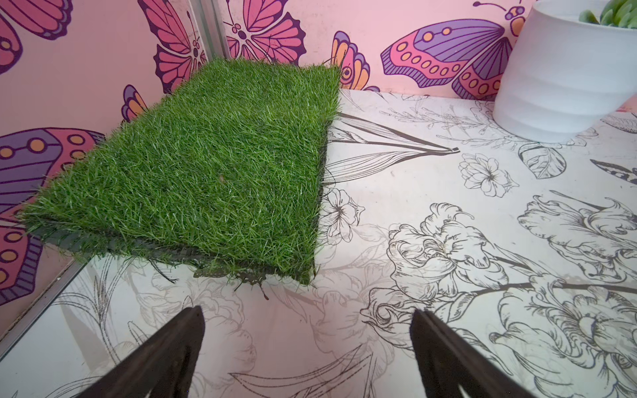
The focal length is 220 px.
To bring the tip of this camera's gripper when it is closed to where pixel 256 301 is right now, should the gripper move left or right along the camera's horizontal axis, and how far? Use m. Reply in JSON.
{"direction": "left", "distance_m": 0.039}

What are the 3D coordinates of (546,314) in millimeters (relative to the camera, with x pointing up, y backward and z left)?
(-79, -158, -169)

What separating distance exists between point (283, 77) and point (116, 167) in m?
0.234

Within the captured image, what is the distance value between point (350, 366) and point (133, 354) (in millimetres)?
125

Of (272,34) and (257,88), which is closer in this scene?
(257,88)

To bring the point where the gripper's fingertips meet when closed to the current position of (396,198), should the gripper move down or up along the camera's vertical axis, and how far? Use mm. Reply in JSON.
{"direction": "up", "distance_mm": 48}

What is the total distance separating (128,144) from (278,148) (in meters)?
0.163

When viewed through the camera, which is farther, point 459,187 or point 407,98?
point 407,98

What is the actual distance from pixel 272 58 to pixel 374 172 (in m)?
0.293

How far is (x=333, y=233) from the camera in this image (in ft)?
0.678

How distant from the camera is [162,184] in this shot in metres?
0.209

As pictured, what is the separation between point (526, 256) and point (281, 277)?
20.4cm

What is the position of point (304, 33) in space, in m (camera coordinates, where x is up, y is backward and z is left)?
(0.250, -0.367, 0.006)

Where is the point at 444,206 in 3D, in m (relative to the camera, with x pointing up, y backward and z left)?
(-0.010, -0.221, -0.135)

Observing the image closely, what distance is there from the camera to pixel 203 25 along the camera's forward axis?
1.251ft

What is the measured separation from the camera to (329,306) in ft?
0.549

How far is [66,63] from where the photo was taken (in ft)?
0.740

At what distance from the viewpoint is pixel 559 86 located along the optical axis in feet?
0.747

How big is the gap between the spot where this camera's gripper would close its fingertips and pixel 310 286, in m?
0.084

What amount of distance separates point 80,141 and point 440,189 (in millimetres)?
393

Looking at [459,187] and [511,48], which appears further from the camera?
[511,48]

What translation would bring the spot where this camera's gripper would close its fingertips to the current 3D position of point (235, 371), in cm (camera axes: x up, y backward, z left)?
(-5.7, -5.0, 4.7)

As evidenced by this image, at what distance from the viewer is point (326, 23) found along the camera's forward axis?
1.152ft

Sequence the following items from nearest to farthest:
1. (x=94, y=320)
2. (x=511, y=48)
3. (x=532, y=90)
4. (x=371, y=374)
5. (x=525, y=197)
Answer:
(x=371, y=374)
(x=94, y=320)
(x=525, y=197)
(x=532, y=90)
(x=511, y=48)

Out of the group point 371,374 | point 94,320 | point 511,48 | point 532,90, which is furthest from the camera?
point 511,48

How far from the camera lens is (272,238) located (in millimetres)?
184

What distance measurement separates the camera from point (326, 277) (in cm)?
18.1
